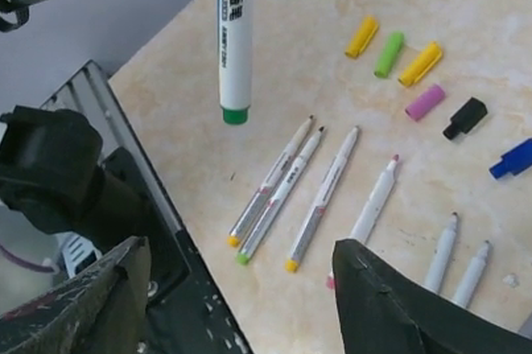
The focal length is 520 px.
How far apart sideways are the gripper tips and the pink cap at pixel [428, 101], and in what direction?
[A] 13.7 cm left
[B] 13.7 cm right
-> B
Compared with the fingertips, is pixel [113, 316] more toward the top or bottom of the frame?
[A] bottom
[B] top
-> A
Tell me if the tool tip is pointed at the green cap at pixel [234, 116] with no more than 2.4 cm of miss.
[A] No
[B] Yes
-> B
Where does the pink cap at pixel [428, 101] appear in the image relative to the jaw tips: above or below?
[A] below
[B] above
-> B
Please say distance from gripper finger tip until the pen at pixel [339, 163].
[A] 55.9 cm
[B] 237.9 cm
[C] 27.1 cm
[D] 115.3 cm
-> C
